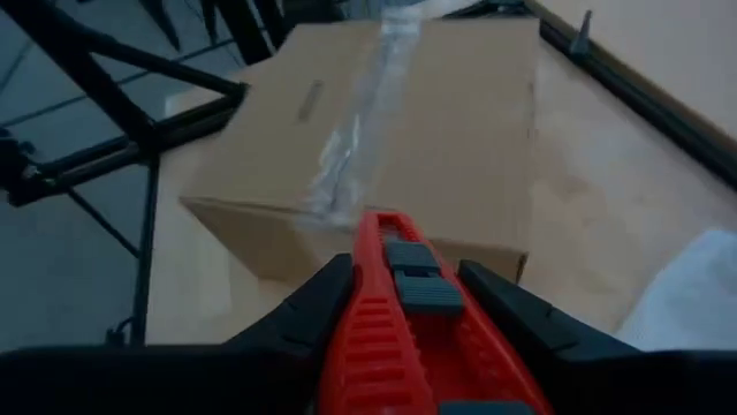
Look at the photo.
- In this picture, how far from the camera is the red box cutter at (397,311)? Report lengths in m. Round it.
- 0.07 metres
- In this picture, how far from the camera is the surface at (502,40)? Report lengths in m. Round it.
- 0.39 metres
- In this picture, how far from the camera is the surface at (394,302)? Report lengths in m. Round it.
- 0.08 metres
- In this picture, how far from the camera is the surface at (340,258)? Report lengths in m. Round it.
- 0.10 metres
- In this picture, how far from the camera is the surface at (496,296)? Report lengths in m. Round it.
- 0.08 metres
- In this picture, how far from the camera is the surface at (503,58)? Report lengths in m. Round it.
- 0.37 metres
